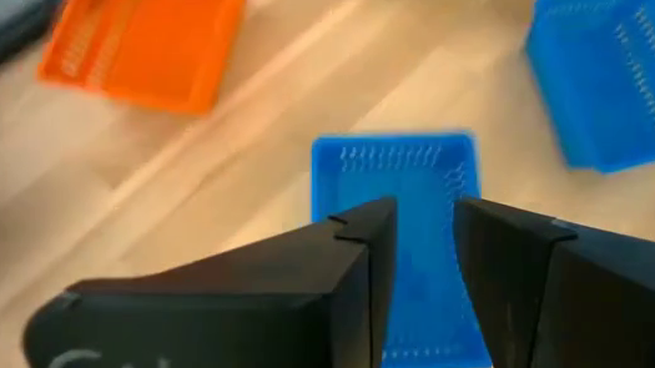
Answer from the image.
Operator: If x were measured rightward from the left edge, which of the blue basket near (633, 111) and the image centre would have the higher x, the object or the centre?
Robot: The object.
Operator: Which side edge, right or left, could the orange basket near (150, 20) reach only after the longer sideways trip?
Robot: Right.
